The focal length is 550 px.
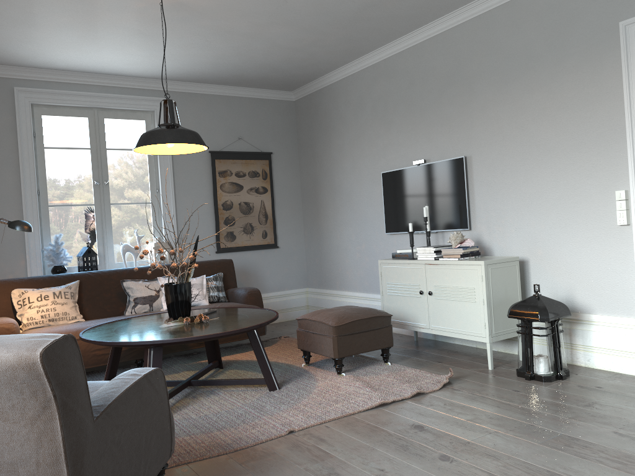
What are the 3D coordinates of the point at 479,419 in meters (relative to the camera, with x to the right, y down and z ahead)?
(0.85, 0.97, 2.88)

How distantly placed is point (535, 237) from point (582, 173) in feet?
1.89

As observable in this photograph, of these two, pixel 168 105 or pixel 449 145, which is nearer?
pixel 168 105

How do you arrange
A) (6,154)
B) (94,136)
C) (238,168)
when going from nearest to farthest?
(6,154) < (94,136) < (238,168)

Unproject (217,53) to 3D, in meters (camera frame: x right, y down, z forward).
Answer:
(-0.92, -1.67, 5.07)

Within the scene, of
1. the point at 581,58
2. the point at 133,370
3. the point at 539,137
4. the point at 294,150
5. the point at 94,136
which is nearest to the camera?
the point at 133,370

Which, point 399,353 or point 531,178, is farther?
point 399,353

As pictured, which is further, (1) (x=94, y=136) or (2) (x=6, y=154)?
(1) (x=94, y=136)

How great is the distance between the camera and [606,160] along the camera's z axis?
356 cm

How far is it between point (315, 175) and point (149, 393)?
4.59 m

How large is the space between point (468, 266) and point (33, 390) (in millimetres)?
3028

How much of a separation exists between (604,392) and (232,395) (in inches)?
88.8

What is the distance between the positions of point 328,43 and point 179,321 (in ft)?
9.44

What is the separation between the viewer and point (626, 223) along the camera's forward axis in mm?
3435

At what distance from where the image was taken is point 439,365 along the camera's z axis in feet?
13.2

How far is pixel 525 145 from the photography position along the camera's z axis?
13.3 ft

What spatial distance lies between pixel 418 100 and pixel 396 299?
181cm

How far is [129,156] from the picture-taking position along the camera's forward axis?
568cm

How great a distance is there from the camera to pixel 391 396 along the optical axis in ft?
10.9

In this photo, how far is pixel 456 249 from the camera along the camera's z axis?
13.4ft

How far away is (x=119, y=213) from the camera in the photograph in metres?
5.61

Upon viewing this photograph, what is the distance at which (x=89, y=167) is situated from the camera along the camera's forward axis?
17.9 ft

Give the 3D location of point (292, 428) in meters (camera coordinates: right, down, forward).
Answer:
(-0.13, 1.02, 2.87)
